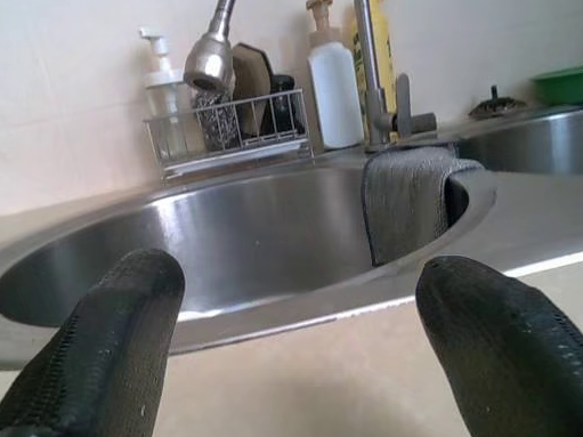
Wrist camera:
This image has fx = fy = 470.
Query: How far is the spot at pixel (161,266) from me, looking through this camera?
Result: About 95mm from the camera.
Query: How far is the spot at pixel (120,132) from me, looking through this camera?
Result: About 608mm from the camera.
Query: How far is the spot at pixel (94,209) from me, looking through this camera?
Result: About 524mm from the camera.
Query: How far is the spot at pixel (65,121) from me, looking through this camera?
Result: About 593mm from the camera.
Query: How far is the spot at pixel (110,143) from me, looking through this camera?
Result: About 608mm from the camera.
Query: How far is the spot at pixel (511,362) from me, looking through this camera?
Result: About 70mm from the camera.
